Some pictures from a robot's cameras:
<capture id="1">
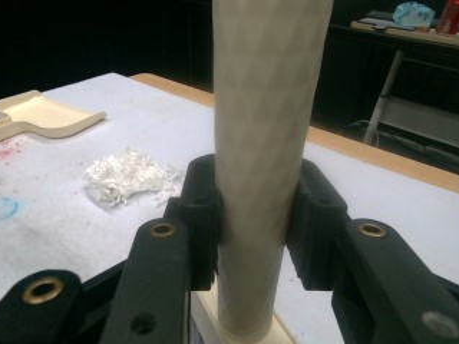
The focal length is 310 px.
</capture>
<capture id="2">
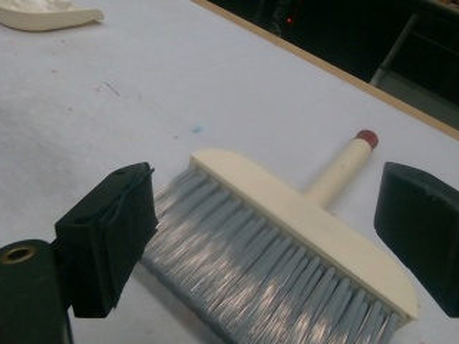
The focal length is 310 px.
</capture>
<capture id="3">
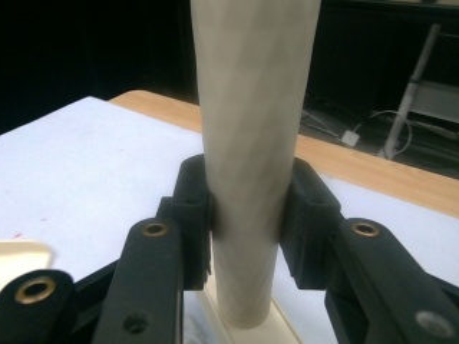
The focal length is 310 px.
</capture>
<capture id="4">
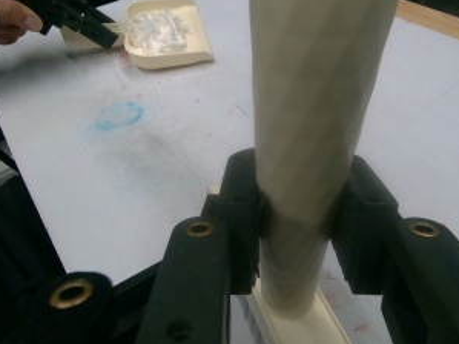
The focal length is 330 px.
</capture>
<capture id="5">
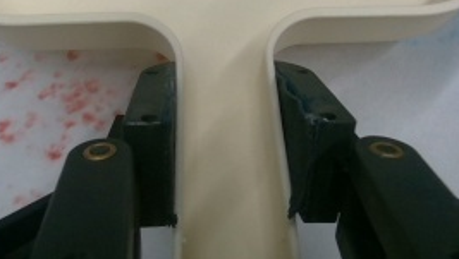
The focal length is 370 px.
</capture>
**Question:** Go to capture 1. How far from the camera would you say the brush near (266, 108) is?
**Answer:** Around 6.7 cm.

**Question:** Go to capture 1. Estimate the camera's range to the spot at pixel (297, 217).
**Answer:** 8.6 cm or so.

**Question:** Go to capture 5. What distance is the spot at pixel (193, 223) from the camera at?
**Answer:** I'd say 9.9 cm.

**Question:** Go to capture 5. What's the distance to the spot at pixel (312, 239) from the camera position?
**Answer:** The camera is 12.1 cm from the spot at pixel (312, 239).

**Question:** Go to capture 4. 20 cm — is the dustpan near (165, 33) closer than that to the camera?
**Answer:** No.

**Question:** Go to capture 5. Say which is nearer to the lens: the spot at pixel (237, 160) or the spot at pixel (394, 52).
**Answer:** Should be the spot at pixel (237, 160).

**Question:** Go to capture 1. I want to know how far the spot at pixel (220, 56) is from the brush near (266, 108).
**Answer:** Around 1.5 cm.

